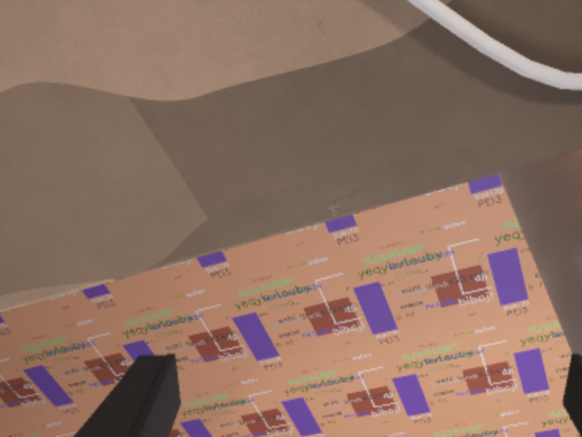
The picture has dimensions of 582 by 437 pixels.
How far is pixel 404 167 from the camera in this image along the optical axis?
0.478 feet

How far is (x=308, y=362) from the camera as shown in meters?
1.474

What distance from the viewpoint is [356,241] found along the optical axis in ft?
4.135

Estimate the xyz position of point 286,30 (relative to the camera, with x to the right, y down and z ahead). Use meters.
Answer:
(-0.001, -0.043, 0.131)

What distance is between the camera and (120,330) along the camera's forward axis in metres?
1.485

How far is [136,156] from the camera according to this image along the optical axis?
15.3 centimetres

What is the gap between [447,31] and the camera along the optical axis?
12.7cm

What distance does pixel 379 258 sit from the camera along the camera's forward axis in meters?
1.277

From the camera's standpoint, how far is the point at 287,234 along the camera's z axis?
1.273 meters

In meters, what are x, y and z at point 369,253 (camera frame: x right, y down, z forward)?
(0.176, 0.079, 1.274)

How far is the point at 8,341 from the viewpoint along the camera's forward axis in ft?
5.086
